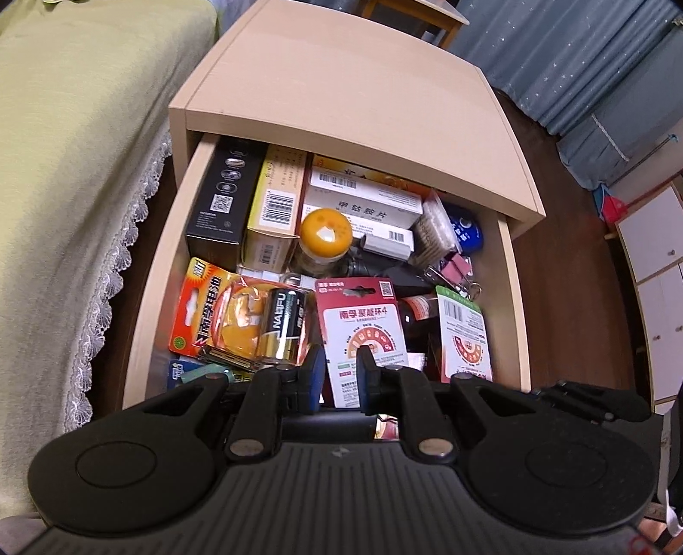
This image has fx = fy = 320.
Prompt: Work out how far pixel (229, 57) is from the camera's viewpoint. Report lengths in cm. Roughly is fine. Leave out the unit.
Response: 27

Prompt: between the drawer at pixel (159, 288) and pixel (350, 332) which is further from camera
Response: pixel (350, 332)

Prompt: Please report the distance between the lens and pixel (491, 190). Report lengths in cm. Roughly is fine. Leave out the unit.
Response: 31

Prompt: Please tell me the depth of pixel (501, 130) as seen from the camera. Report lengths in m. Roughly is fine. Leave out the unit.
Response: 0.37

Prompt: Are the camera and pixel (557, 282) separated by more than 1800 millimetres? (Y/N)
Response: N

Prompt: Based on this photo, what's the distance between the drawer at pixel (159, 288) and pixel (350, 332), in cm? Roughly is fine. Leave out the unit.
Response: 16

